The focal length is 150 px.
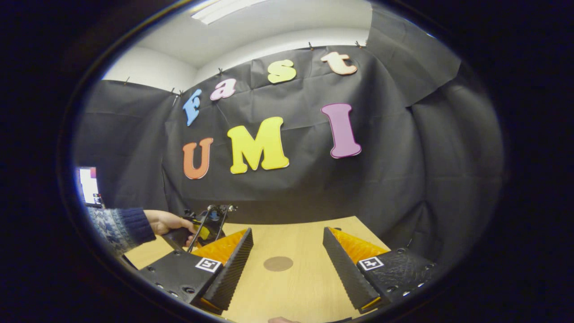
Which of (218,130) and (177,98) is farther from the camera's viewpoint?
(177,98)

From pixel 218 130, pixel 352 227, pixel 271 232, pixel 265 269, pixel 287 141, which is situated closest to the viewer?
pixel 265 269

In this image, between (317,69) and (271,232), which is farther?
(317,69)

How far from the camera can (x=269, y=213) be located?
74.0 cm

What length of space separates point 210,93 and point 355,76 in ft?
3.714

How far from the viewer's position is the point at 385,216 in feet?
1.879

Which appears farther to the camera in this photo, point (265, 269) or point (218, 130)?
point (218, 130)

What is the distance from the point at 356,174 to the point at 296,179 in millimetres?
292

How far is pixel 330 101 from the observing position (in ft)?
2.221

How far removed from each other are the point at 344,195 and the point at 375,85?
2.409ft

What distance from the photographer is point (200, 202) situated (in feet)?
2.702

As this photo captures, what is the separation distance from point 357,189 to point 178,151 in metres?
1.324

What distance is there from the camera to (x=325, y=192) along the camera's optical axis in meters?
0.673

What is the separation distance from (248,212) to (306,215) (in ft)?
1.071

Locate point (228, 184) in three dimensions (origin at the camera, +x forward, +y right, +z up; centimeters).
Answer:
(79.6, -36.0, -12.7)

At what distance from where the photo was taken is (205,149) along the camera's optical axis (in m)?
0.882

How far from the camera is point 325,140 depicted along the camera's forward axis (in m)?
0.661

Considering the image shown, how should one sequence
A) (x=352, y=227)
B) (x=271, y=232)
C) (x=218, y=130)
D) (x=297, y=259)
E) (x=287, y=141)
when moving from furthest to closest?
1. (x=218, y=130)
2. (x=287, y=141)
3. (x=271, y=232)
4. (x=352, y=227)
5. (x=297, y=259)

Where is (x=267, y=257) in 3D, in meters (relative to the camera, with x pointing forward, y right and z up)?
(0.388, -0.070, -0.353)

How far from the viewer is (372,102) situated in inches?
23.71

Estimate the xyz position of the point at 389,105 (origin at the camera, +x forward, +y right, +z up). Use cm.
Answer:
(57.2, 54.7, 36.6)

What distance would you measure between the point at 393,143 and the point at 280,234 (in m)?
0.730

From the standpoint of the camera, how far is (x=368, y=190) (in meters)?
0.614
